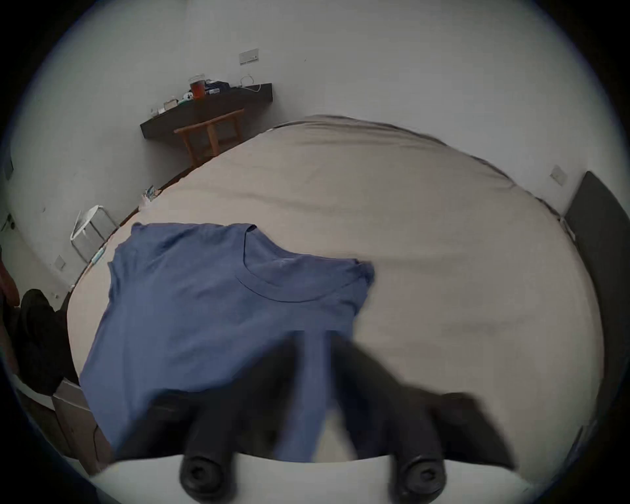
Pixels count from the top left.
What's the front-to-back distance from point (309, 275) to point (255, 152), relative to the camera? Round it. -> 0.30 metres
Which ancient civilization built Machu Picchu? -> Machu Picchu was built by the Inca in the 15th century.
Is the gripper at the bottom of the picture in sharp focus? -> No, it's partly blurry.
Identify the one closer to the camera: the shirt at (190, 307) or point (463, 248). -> The shirt at (190, 307)
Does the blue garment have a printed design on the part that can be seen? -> No, the visible fabric is plain blue with no print.
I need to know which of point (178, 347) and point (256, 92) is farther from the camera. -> Point (256, 92)
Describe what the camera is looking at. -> A wide-angle view shows a blue short-sleeved shirt laid out on a large beige surface, with a dark gripper in the foreground. Behind it are pale walls, a dark corner shelf holding small items, and a wooden piece of furniture beneath the shelf. A white stool stands off to the left.
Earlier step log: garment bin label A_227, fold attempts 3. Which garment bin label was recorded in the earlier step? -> The recorded garment bin label was A_227.
